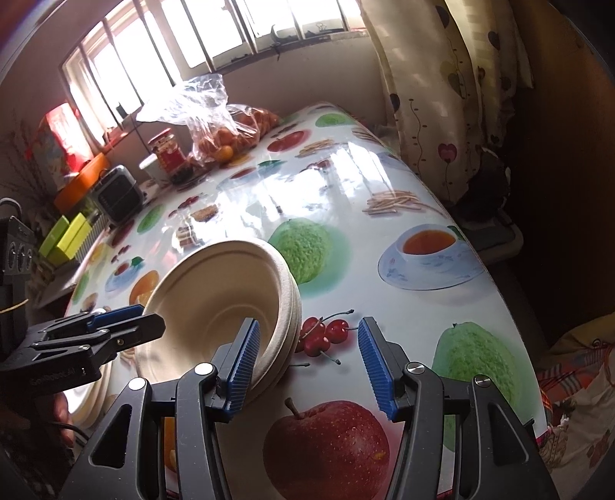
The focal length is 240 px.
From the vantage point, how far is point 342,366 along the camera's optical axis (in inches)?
5.90

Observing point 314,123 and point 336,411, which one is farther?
point 314,123

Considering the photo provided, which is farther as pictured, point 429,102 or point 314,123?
point 314,123

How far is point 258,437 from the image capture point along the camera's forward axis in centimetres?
13.1

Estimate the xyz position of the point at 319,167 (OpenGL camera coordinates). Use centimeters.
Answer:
(1.7, 13.5, -32.2)

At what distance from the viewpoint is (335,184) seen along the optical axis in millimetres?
282

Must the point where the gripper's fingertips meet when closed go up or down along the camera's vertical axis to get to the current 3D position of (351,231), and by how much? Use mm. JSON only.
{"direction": "up", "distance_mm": 65}

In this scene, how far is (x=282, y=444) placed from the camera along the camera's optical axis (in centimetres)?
12.5

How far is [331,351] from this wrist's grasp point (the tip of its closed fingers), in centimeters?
4.4

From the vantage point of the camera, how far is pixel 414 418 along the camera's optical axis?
0.170 ft

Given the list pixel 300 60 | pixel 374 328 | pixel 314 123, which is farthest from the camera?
pixel 300 60

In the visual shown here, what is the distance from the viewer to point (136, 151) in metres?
0.64

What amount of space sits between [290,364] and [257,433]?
0.06 meters

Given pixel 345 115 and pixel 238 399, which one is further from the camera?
pixel 345 115

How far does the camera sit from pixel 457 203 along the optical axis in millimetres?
433

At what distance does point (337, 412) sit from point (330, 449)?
0.03 meters

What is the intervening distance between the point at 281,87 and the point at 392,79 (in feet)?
1.14

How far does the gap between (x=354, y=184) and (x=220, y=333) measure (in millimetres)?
217

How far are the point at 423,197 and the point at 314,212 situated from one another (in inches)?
4.77

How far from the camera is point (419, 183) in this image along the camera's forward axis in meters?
0.24

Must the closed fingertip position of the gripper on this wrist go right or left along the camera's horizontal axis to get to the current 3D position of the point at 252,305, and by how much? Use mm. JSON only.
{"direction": "left", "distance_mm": 44}

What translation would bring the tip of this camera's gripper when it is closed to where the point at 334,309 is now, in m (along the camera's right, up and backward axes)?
(0.020, 0.000, -0.051)

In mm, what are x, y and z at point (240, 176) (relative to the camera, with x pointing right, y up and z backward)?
(-121, 153, -395)

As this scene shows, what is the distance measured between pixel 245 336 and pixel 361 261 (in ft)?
0.42

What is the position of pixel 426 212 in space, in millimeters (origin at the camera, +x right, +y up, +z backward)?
(116, 48, -207)

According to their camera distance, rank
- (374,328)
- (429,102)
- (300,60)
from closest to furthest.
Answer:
(374,328) → (429,102) → (300,60)

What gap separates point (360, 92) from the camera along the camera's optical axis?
57.2 centimetres
